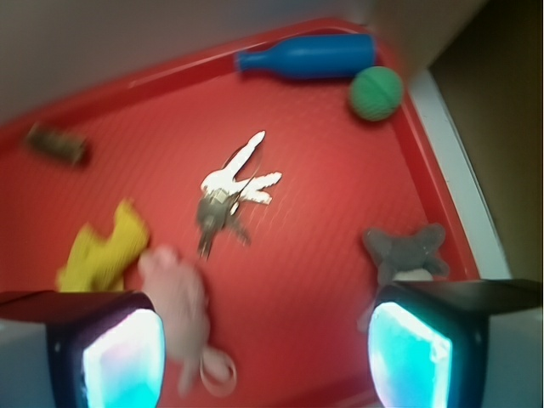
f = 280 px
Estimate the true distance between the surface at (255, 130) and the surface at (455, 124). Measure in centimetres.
17.6 centimetres

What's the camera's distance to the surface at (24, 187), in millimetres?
236 millimetres

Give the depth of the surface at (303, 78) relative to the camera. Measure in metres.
0.238 metres

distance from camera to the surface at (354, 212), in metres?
0.229 metres

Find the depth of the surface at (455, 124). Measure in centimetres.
23.6 centimetres

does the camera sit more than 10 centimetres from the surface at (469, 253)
Yes

